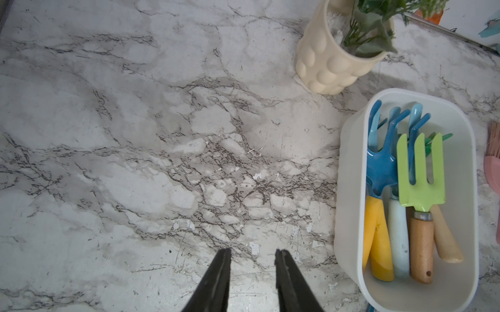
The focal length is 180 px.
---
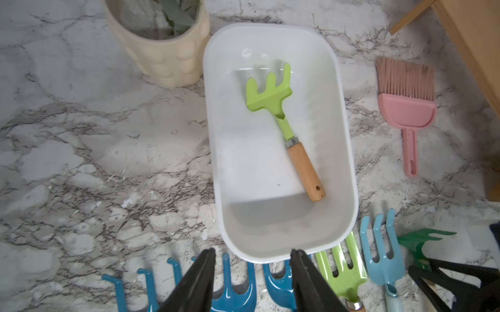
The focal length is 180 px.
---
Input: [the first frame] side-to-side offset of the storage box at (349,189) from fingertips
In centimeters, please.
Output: Right: 12.3 cm
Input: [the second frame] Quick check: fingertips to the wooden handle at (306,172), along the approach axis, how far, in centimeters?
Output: Approximately 14.3 cm
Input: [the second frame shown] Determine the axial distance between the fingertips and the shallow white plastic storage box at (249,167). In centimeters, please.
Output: Approximately 15.2 cm
